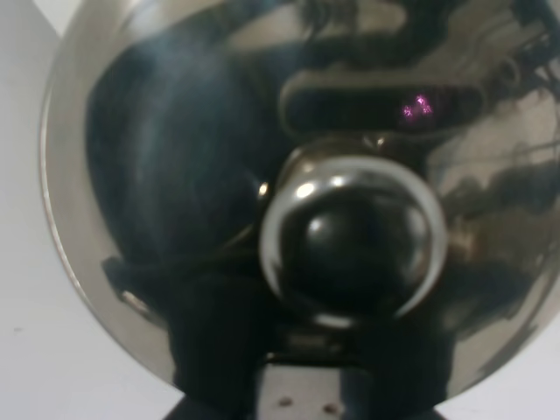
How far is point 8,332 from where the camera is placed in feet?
0.98

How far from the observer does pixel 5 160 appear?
303 mm

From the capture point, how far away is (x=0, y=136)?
304 mm
